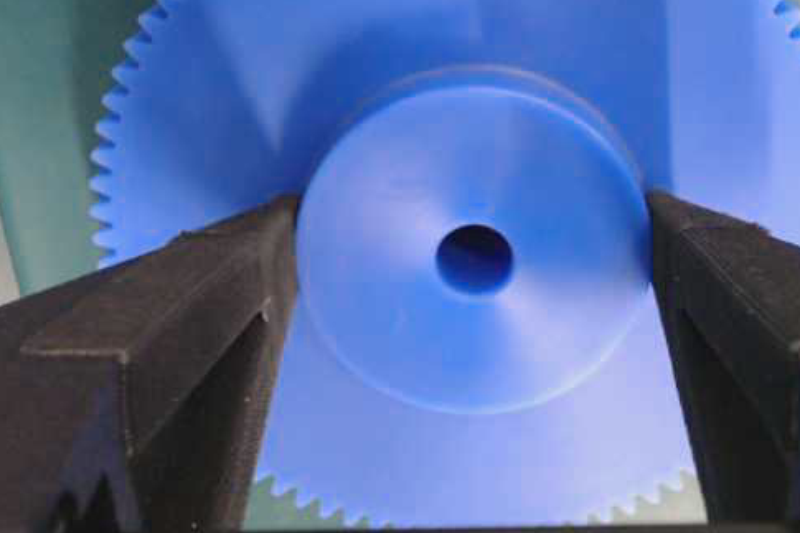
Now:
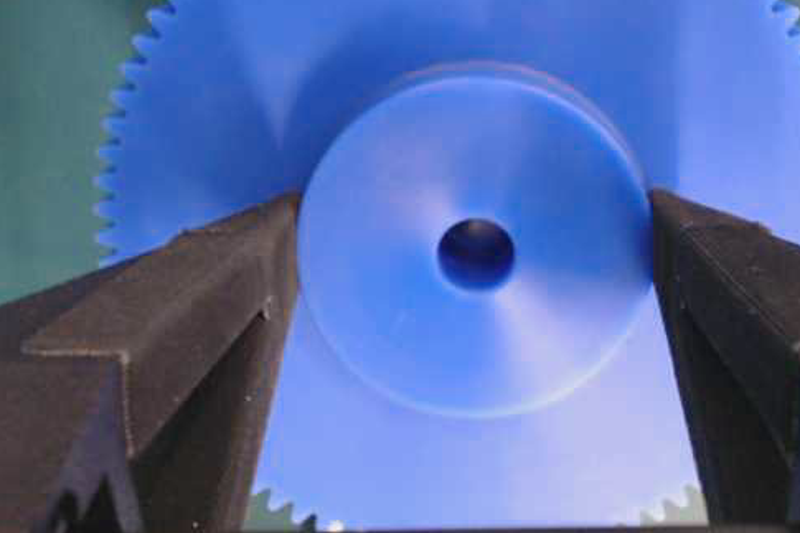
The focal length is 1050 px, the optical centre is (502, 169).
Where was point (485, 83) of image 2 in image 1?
moved
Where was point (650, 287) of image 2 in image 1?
moved
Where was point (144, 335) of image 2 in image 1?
on the gripper
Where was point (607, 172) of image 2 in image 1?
moved
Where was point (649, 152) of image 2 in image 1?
moved
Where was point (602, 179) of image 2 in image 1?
moved
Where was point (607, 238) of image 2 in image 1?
moved
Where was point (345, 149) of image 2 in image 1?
moved
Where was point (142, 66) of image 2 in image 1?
moved
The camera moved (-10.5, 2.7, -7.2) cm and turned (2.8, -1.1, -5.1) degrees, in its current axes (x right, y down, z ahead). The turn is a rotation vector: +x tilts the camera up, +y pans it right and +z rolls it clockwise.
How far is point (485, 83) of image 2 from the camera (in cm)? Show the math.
In image 1: it moved, so can't triangulate
Depth by eye: about 14.9 cm
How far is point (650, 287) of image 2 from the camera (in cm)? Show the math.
In image 1: it moved, so can't triangulate
Depth by eye: about 15.8 cm
